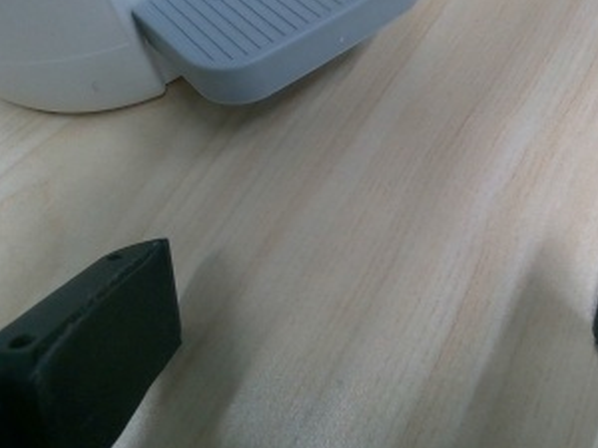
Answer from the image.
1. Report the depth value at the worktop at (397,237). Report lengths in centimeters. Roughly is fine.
11 cm
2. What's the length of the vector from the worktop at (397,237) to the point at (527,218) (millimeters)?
34 mm
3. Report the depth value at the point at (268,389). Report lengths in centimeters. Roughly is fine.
9 cm
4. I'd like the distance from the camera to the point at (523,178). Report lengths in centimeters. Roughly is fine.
11 cm
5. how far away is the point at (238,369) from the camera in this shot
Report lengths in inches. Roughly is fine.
4 in
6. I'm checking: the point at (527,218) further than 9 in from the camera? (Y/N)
N
